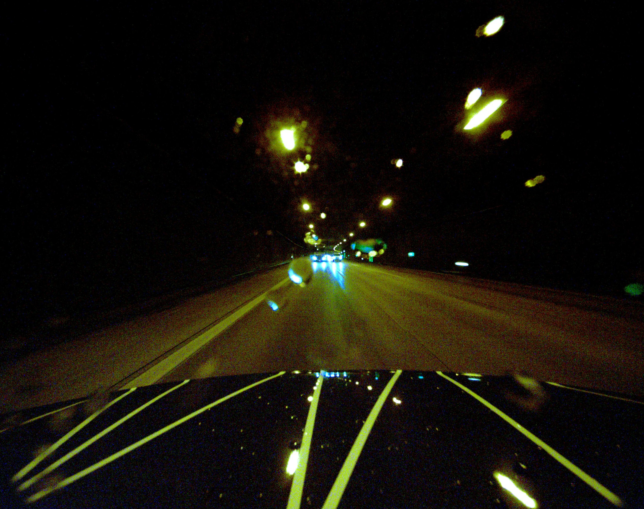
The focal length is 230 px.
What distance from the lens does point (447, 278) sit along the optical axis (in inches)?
558

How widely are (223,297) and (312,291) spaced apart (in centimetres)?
375

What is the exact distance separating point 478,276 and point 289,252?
31.1m

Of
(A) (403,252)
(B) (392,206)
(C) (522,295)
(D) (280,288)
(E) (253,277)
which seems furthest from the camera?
(A) (403,252)

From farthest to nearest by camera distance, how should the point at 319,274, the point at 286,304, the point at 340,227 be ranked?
the point at 340,227
the point at 319,274
the point at 286,304

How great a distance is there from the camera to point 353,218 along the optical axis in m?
26.5

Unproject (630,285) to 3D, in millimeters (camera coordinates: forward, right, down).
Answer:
(7342, 10119, 1011)

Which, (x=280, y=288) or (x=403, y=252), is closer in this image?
(x=280, y=288)

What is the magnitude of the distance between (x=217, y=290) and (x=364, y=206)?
14.6m

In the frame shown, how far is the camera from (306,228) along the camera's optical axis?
34.9 meters

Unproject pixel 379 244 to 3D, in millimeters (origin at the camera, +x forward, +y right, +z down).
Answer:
(39991, 10231, -1820)

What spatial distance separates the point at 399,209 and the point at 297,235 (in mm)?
24450

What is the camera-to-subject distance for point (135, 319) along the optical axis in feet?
19.7

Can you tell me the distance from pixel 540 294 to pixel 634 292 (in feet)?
7.64

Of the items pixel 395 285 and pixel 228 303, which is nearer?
pixel 228 303

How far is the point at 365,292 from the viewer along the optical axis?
31.2 feet

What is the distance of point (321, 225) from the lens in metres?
31.7

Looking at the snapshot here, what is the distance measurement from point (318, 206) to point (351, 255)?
195 feet

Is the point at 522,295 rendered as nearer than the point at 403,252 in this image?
Yes

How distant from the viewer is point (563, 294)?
26.4 feet

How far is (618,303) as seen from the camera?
21.4 feet

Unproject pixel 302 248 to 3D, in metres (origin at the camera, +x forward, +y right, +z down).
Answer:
(69.45, -5.73, -1.89)

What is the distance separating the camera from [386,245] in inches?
1404
